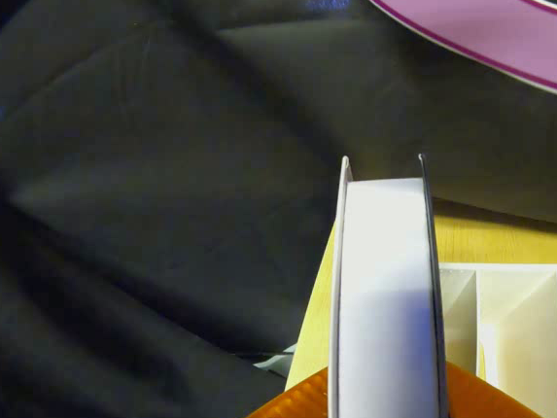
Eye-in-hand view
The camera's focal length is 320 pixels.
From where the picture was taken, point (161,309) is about 18.4 inches away.
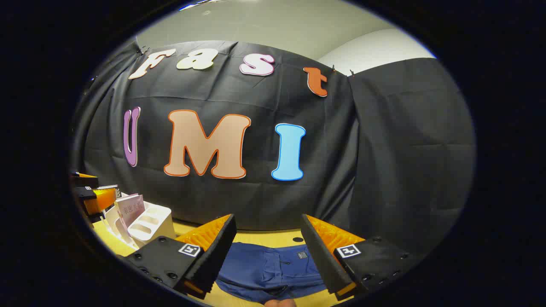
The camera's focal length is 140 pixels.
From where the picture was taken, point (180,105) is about 20.2 inches away.
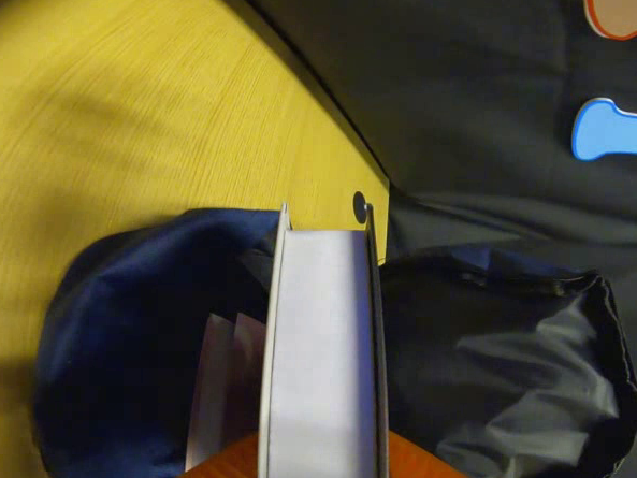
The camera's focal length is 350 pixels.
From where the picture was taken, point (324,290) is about 4.9 inches away.
